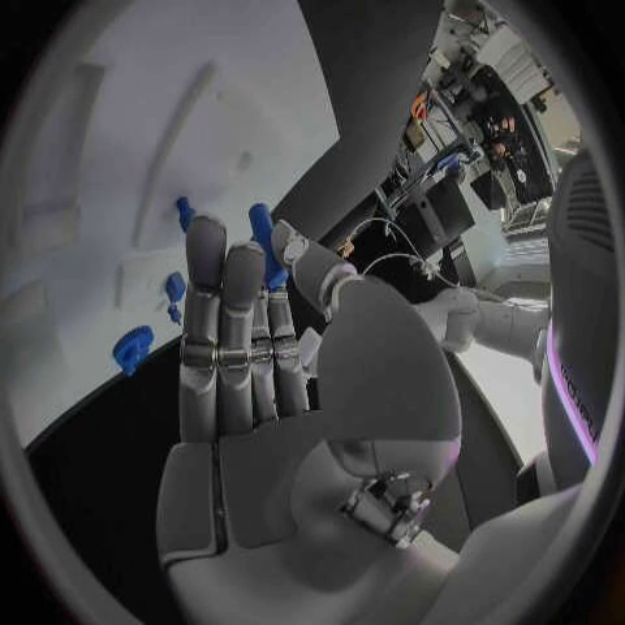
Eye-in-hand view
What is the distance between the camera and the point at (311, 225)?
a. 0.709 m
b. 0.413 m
b.
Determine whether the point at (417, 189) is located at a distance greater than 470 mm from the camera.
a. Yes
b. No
a.
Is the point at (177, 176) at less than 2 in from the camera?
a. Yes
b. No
b.
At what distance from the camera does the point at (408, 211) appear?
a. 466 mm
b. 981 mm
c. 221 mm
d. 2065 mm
b.
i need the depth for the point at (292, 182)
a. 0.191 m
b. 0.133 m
a.
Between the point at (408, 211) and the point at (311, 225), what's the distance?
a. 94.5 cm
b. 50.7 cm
a.
